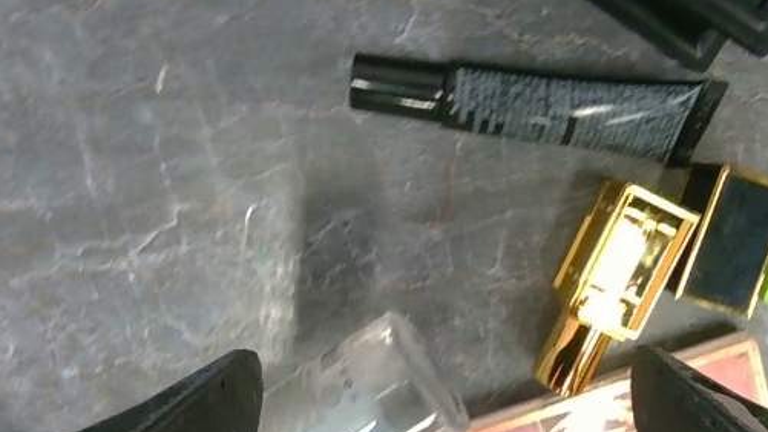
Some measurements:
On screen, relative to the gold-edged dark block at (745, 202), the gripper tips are lower.
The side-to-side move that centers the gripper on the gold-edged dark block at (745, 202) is 79 mm to the right.
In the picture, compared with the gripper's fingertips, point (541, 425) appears lower.
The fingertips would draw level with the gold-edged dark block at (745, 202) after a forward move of 45 mm.
